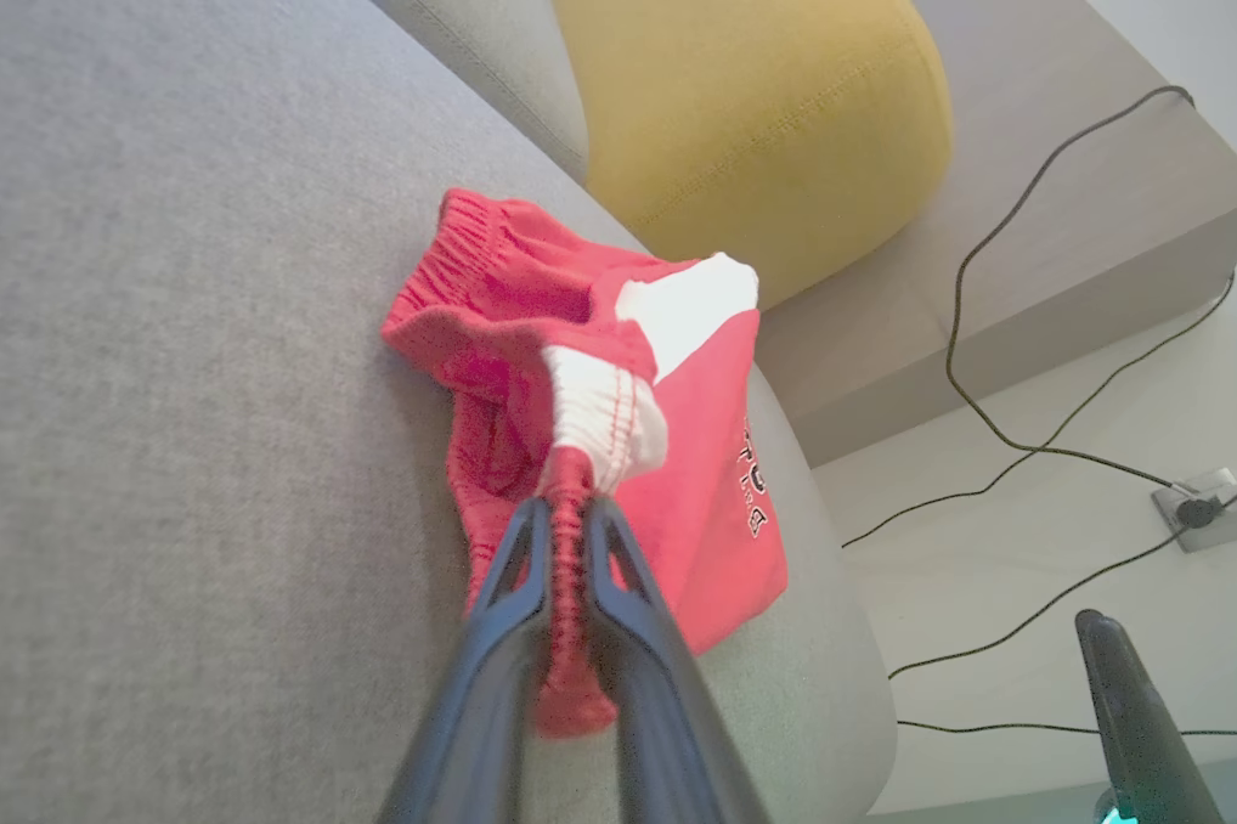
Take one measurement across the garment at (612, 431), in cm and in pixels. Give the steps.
Physical size ~ 9.5 cm
Endpoints: (449, 484), (744, 390)
Apparent size = sqrt((744 - 449)**2 + (484 - 390)**2) = 310 px
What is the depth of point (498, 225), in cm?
19.5
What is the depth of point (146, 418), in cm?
11.9
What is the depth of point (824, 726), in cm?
38.5
